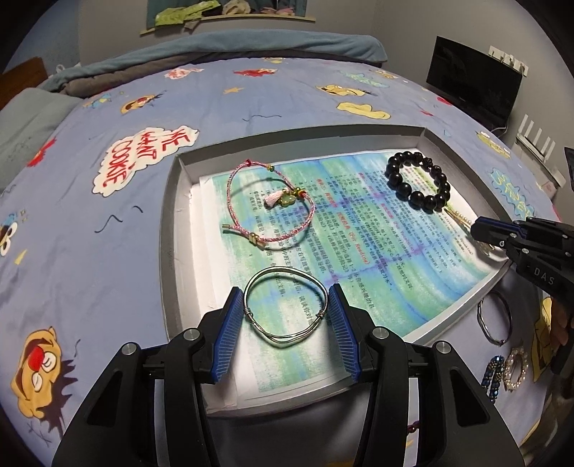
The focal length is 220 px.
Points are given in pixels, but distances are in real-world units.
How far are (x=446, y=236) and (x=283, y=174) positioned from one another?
0.163 metres

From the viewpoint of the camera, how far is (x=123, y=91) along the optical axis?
0.467m

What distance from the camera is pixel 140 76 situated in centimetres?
57.9

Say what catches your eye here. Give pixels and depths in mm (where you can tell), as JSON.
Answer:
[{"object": "grey tray", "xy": [172, 230], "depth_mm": 132}, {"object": "silver wire bangle", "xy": [287, 284]}, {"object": "black bead bracelet", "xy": [418, 181]}, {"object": "black monitor", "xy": [474, 86]}, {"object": "pink cord bracelet", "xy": [269, 205]}]

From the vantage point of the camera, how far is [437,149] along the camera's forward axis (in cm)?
21.4

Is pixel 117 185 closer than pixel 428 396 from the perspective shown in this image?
No

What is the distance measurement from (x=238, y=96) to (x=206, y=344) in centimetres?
43.0

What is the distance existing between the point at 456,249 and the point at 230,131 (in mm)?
287

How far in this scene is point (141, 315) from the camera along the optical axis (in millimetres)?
114

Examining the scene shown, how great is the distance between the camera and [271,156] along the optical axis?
20.0 centimetres

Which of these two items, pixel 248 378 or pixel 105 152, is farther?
pixel 105 152

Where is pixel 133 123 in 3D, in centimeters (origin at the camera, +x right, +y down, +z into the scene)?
(-28.5, -21.2, 29.6)

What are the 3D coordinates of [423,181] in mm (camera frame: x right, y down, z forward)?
(150, -61, 204)

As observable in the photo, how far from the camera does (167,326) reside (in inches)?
3.31

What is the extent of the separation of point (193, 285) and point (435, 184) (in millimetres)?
254

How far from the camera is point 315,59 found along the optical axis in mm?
783

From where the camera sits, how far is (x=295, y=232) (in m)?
0.158

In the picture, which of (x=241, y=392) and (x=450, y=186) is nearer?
(x=241, y=392)
